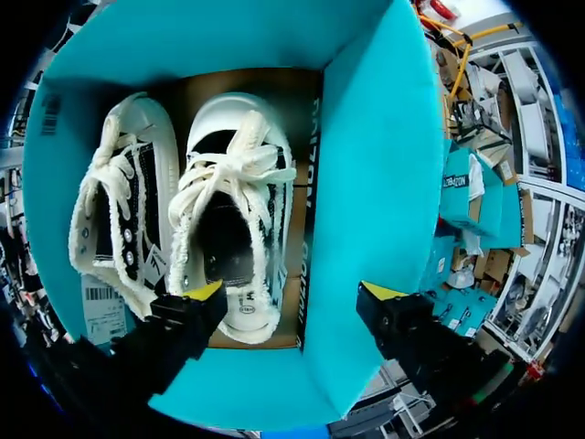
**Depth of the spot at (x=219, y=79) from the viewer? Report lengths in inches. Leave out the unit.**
6.4

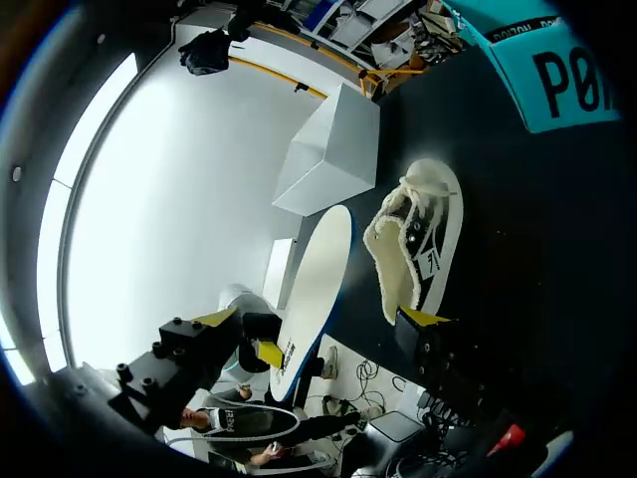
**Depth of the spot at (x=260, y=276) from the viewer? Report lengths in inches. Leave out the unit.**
61.3

